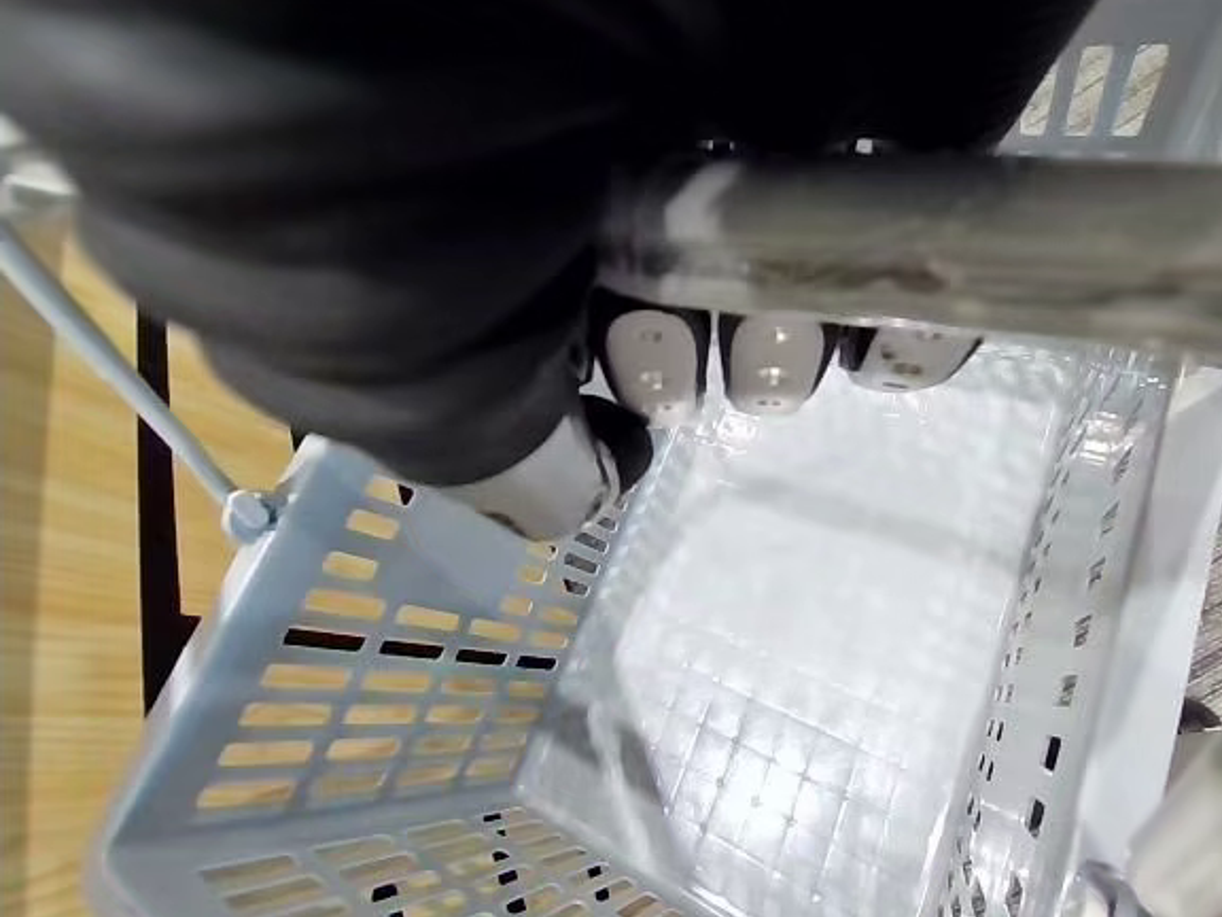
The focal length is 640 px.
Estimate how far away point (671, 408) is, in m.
0.103
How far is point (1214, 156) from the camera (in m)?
0.167
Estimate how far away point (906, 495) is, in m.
0.325
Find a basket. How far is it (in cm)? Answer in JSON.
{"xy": [832, 678], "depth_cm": 31.3}
